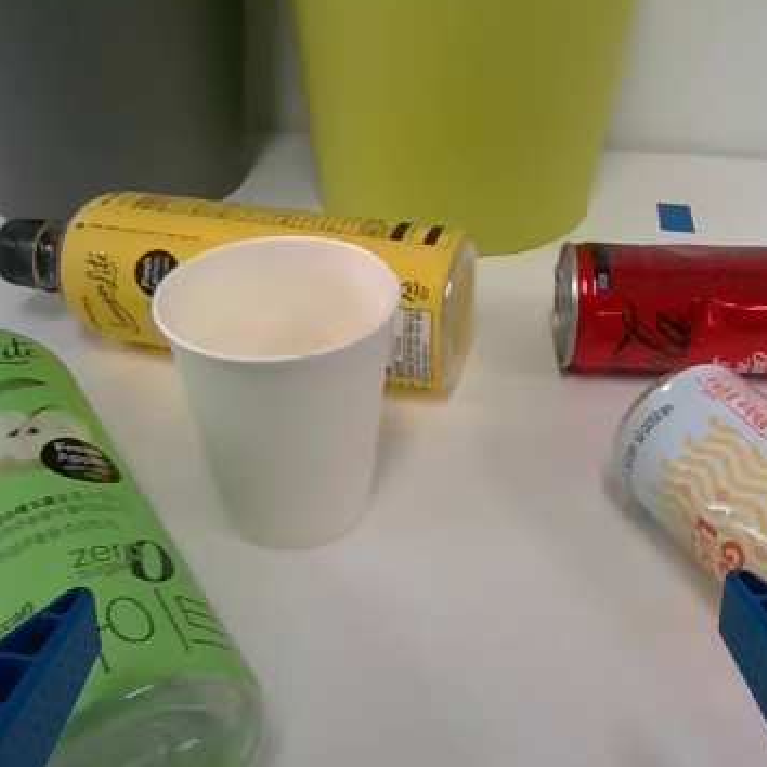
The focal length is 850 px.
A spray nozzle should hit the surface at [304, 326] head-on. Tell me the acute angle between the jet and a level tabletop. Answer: 17°
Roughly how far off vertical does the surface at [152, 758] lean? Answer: 2°
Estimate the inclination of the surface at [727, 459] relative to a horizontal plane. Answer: 33°
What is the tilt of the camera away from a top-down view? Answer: 54°
